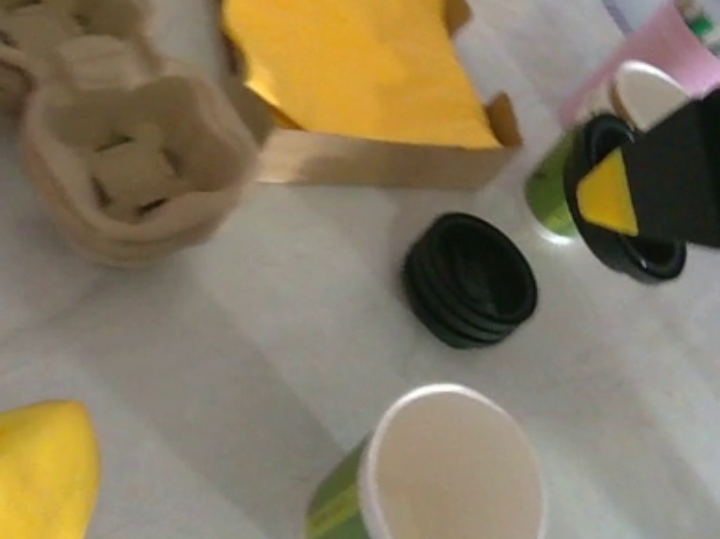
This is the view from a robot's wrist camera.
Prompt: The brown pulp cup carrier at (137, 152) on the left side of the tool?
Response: Yes

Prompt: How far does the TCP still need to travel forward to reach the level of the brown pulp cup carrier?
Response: 12.1 inches

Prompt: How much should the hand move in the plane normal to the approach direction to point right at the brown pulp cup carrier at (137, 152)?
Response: 6.2 inches left, then 4.0 inches down

